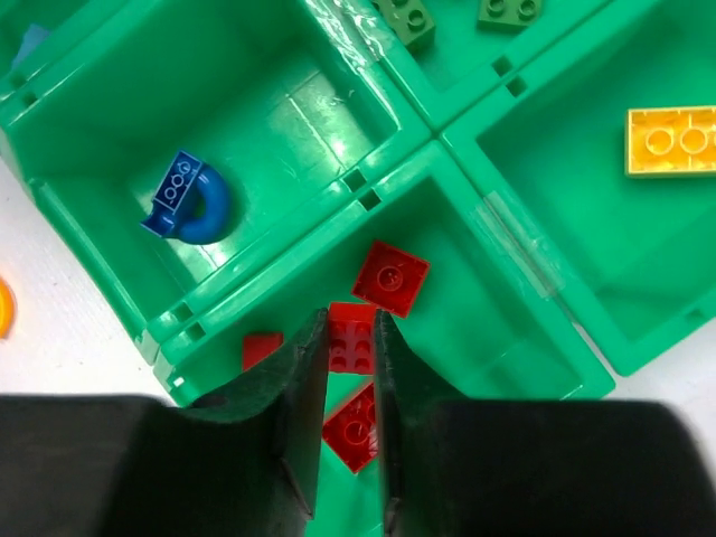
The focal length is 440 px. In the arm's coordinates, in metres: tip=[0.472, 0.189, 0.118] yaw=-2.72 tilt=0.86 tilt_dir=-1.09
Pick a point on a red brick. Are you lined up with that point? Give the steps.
Red brick: pixel (349, 339)
Going straight down, the gripper lands at: (351, 321)
Gap right in the picture ≈ -0.001 m
Gap up in the picture ≈ -0.006 m
Picture right, in the arm's axes = (cos(yaw), sin(yaw)) = (cos(-2.72), sin(-2.72)) = (-0.912, -0.409)
Picture up, in the arm's axes = (-sin(yaw), cos(yaw)) = (0.409, -0.912)
Move = gap right * picture right + gap up * picture up = -0.001 * (-0.912, -0.409) + (-0.006) * (0.409, -0.912) = (-0.002, 0.006) m
New position = tip + move = (0.472, 0.189) + (-0.002, 0.006) = (0.470, 0.195) m
Length of the move = sqrt((-0.002)^2 + 0.006^2) = 0.006 m
Lined up (within 0.02 m)? 0.006 < 0.02, so yes
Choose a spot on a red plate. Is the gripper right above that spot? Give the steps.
Red plate: pixel (356, 430)
Going straight down, the gripper lands at: (351, 321)
Gap right in the picture ≈ -0.006 m
Gap up in the picture ≈ -0.070 m
Picture right, in the arm's axes = (cos(yaw), sin(yaw)) = (cos(-2.72), sin(-2.72)) = (-0.912, -0.409)
Picture up, in the arm's axes = (-sin(yaw), cos(yaw)) = (0.409, -0.912)
Move = gap right * picture right + gap up * picture up = -0.006 * (-0.912, -0.409) + (-0.070) * (0.409, -0.912) = (-0.023, 0.066) m
New position = tip + move = (0.472, 0.189) + (-0.023, 0.066) = (0.449, 0.255) m
Length of the move = sqrt((-0.023)^2 + 0.066^2) = 0.070 m
Lined up (within 0.02 m)? 0.070 >= 0.02, so no
